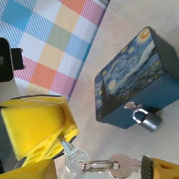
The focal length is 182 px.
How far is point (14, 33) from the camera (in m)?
0.683
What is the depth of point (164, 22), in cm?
41.3
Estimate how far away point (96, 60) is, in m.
0.656
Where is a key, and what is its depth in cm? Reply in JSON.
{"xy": [71, 159], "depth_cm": 11.6}
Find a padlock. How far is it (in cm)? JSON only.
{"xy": [148, 120], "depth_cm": 32.1}
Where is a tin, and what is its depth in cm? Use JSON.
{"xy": [135, 77], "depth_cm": 31.1}
